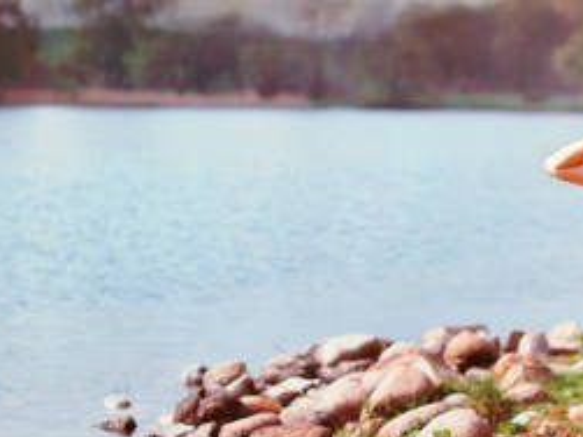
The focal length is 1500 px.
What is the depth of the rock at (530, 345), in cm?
1253.9
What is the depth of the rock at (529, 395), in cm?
968.8
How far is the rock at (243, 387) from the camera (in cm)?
1201.6
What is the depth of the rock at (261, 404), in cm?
1135.9
